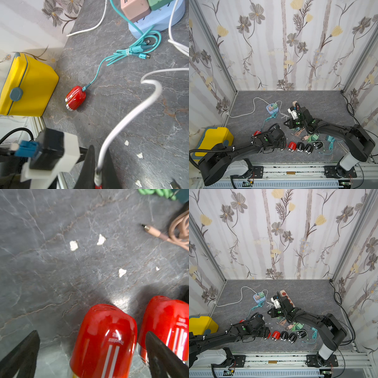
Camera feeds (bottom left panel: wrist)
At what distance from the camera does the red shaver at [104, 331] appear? I'd say 9.3 cm.
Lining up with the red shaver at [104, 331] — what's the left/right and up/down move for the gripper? Move 0.9 cm to the right and 0.6 cm up.
